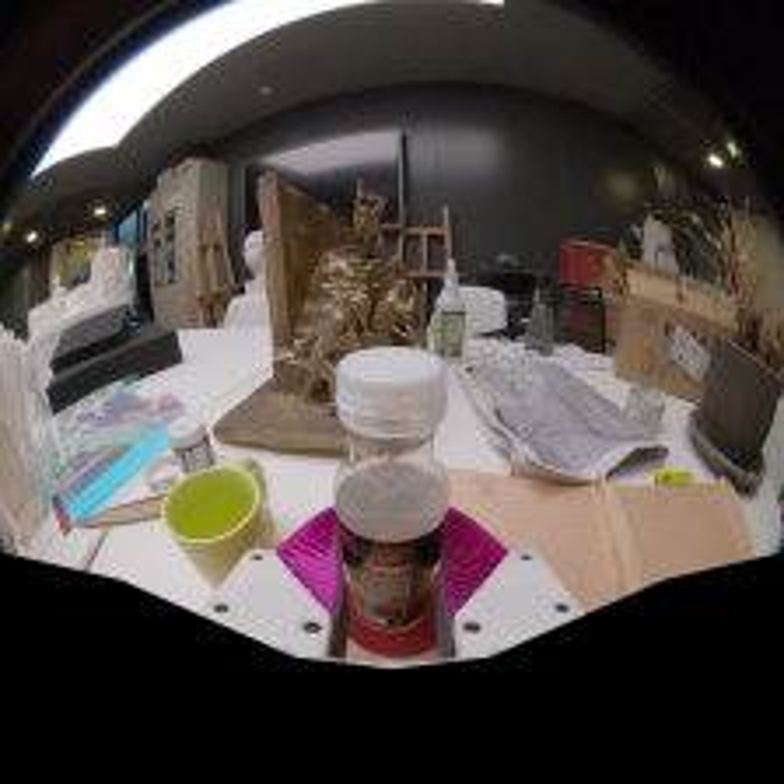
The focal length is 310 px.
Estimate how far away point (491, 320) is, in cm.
148.6
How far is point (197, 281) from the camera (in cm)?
220.7
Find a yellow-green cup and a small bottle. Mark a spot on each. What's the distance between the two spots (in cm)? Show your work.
Yellow-green cup: pixel (215, 516), depth ≈ 20.6 cm
Small bottle: pixel (390, 488), depth ≈ 10.5 cm
Offset in the image plane ≈ 16.3 cm
Depth offset = 20.6 − 10.5 = 10.1 cm
Total distance = √(offset in the image plane² + depth offset²) = √(16.3² + 10.1²) = 19.2 cm
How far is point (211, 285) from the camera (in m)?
2.352
